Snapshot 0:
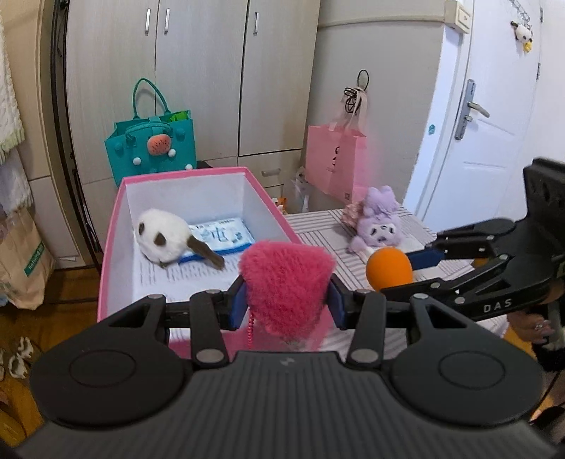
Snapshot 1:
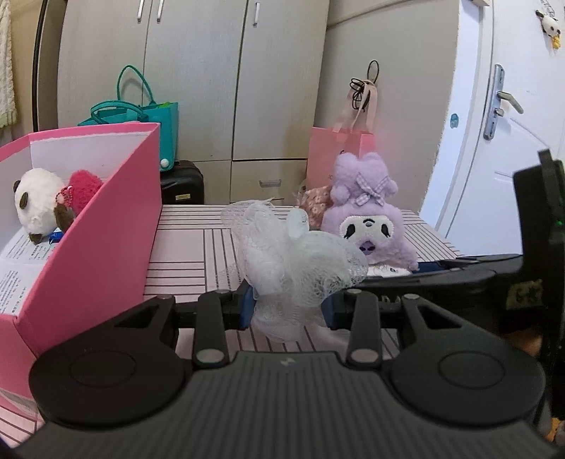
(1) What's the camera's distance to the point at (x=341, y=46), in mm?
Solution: 882 mm.
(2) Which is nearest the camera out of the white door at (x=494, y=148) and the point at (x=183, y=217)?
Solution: The point at (x=183, y=217).
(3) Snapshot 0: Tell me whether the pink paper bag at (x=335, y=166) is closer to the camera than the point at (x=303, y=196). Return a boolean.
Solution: True
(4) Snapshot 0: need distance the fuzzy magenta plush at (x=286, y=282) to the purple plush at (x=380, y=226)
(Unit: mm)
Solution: 322 mm.
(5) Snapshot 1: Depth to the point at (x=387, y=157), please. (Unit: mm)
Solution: 710 mm.
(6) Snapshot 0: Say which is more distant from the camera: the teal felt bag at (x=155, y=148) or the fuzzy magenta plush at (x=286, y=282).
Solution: The teal felt bag.
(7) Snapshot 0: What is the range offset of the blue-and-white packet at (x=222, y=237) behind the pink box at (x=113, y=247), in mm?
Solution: 169 mm.
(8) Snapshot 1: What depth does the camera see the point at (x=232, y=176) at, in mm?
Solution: 1068 mm.
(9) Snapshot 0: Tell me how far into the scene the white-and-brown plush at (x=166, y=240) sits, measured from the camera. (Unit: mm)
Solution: 331 mm.
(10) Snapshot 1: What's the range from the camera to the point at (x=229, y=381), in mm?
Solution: 49 mm.
